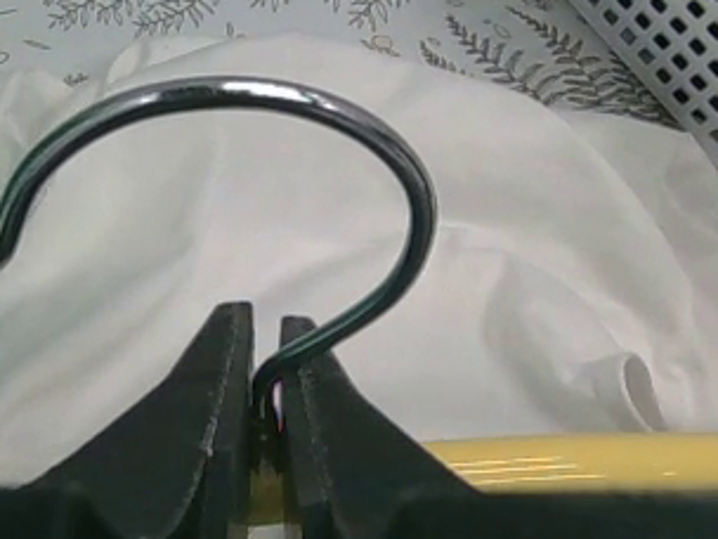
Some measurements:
**how far away is the point at x=57, y=8 from the camera in this shot
Use cm.**
That's 32.3 centimetres.

**how far away is the point at x=395, y=79 from the camera in this shot
Use cm.**
That's 32.5 centimetres.

**how far away is the point at x=586, y=289 from the camera in this shot
Use cm.**
That's 32.4 centimetres.

